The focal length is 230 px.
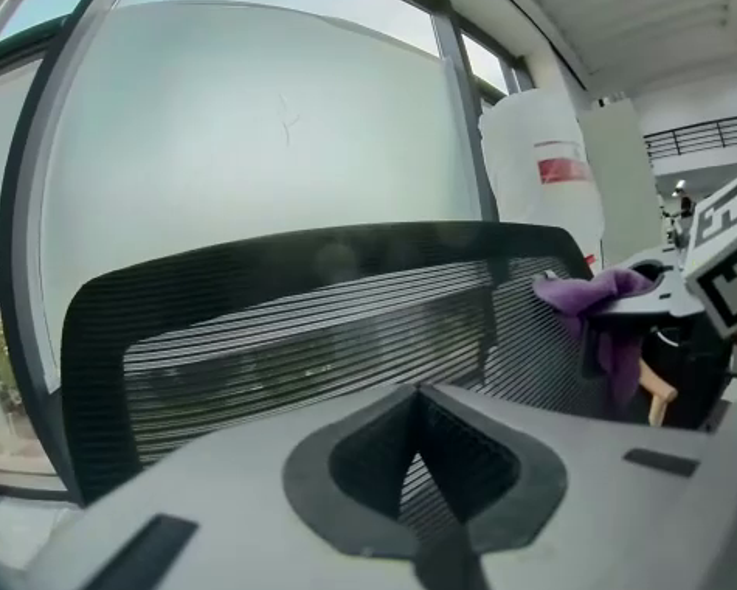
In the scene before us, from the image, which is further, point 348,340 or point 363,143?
point 363,143

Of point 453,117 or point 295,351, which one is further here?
point 453,117

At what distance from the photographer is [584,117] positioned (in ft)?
3.02

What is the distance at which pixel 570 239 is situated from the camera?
9.50 inches

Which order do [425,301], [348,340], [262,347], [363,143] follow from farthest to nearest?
[363,143]
[425,301]
[348,340]
[262,347]

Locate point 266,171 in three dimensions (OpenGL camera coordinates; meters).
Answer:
(-0.317, 0.356, -0.630)

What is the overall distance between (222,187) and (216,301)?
63.5 cm

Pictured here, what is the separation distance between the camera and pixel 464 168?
0.96m

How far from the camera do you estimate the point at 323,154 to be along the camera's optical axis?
69.2 centimetres

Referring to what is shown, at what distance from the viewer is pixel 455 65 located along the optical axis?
2.752 feet

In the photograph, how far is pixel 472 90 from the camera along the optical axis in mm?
845

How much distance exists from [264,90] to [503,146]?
2.490ft

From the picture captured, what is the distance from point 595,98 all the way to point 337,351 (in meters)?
3.69

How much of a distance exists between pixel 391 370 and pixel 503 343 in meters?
0.11

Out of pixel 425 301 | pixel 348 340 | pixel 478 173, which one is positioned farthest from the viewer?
pixel 478 173

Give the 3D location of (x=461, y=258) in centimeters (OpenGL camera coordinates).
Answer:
(8.4, 3.3, -20.0)

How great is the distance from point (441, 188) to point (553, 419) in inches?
39.97

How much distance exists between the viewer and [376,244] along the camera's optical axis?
17.3 cm

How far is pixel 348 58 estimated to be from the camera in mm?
668

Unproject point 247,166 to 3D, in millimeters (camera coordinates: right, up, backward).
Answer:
(-367, 360, -605)

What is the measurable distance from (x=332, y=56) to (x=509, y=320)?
1.08 m

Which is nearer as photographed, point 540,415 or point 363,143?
point 540,415

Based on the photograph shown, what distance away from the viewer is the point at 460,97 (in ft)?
2.90
